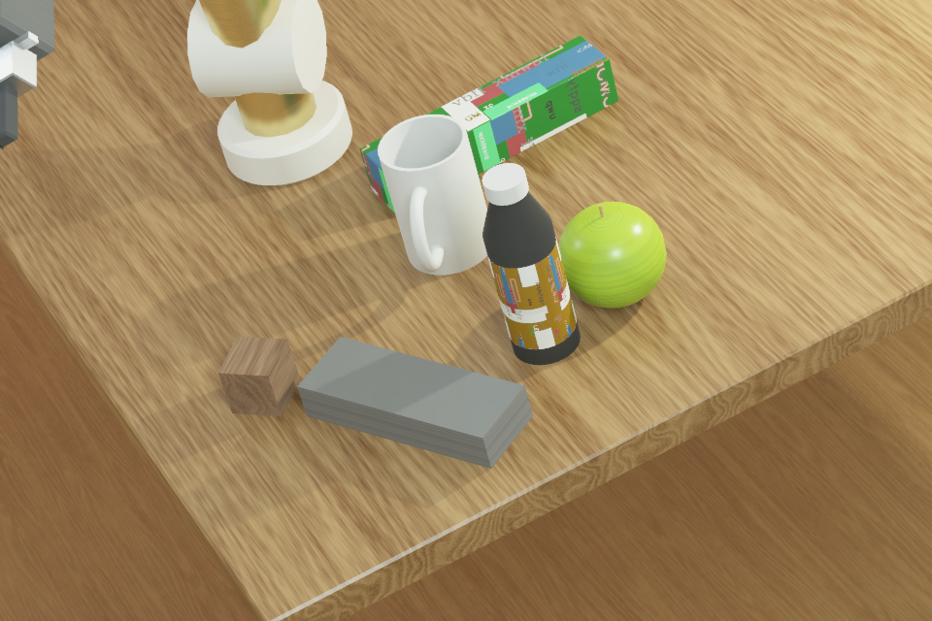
Range to the bottle at (527,270) (feet)? Number only.
7.0

What's the distance between the spot at (264,535) and the mug at (435,193) (feet)? Number only.
1.0

How big is the depth gap between the spot at (649,549) and the mug at (435,193) (feet)? Number only.
3.0

For the log: distance between the spot at (247,53) and the spot at (916,239) (feet)? Number only.
1.7

Depth estimate for the block at (259,375), please. In feet, please. Number only.
7.2

